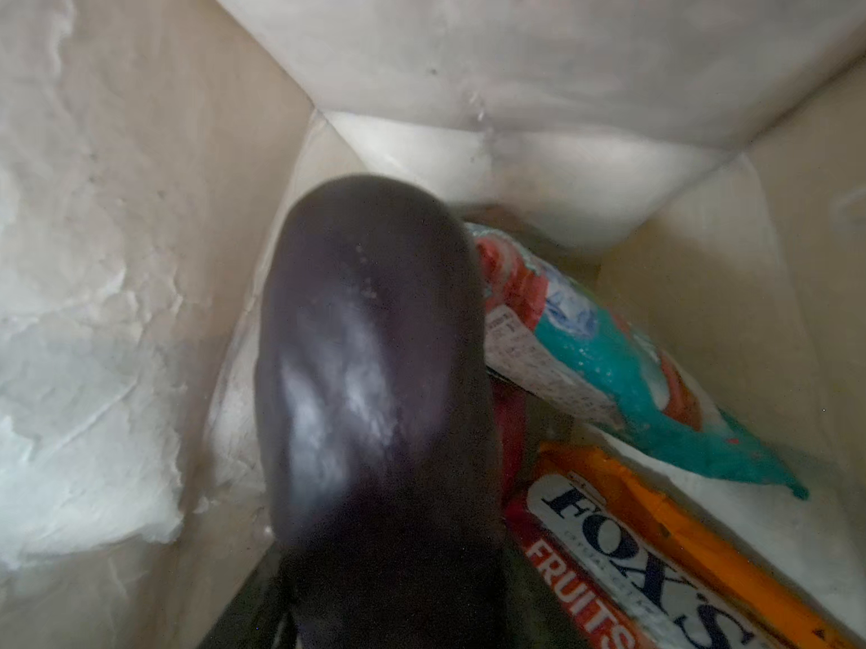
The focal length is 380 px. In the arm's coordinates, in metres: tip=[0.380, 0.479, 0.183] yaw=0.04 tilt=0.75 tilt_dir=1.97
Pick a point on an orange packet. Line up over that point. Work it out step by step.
Orange packet: pixel (695, 537)
Spot straight below the gripper: (391, 550)
Error right in the image ≈ 0.096 m
Error up in the image ≈ -0.011 m (as if seen from straight overhead; perspective puts the point's pixel above the landing spot)
Image right, in the arm's axes = (cos(yaw), sin(yaw)) = (cos(0.04), sin(0.04)) = (0.999, 0.040)
Image up, in the arm's axes = (-sin(yaw), cos(yaw)) = (-0.040, 0.999)
Move = error right × image right + error up × image up = 0.096 × (0.999, 0.040) + (-0.011) × (-0.040, 0.999) = (0.096, -0.007) m
Target = tip + move = (0.380, 0.479) + (0.096, -0.007) = (0.476, 0.472) m
Distance to move = √(0.096² + (-0.007)²) = 0.096 m
Lined up already (within 0.02 m)? 0.096 ≥ 0.02, so no
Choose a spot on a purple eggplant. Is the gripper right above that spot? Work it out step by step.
Purple eggplant: pixel (369, 408)
Spot straight below the gripper: (391, 550)
Error right in the image ≈ 0.008 m (as if seen from straight overhead; perspective puts the point's pixel left of the landing spot)
Error up in the image ≈ 0.032 m
Image right, in the arm's axes = (cos(yaw), sin(yaw)) = (cos(0.04), sin(0.04)) = (0.999, 0.040)
Image up, in the arm's axes = (-sin(yaw), cos(yaw)) = (-0.040, 0.999)
Move = error right × image right + error up × image up = 0.008 × (0.999, 0.040) + 0.032 × (-0.040, 0.999) = (0.007, 0.032) m
Target = tip + move = (0.380, 0.479) + (0.007, 0.032) = (0.387, 0.511) m
Distance to move = √(0.007² + 0.032²) = 0.033 m
Lined up (within 0.02 m)? 0.033 ≥ 0.02, so no
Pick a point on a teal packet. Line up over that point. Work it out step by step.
Teal packet: pixel (605, 364)
Spot straight below the gripper: (391, 550)
Error right in the image ≈ 0.060 m
Error up in the image ≈ 0.046 m
Image right, in the arm's axes = (cos(yaw), sin(yaw)) = (cos(0.04), sin(0.04)) = (0.999, 0.040)
Image up, in the arm's axes = (-sin(yaw), cos(yaw)) = (-0.040, 0.999)
Move = error right × image right + error up × image up = 0.060 × (0.999, 0.040) + 0.046 × (-0.040, 0.999) = (0.058, 0.048) m
Target = tip + move = (0.380, 0.479) + (0.058, 0.048) = (0.438, 0.527) m
Distance to move = √(0.058² + 0.048²) = 0.075 m
Lined up already (within 0.02 m)? 0.075 ≥ 0.02, so no
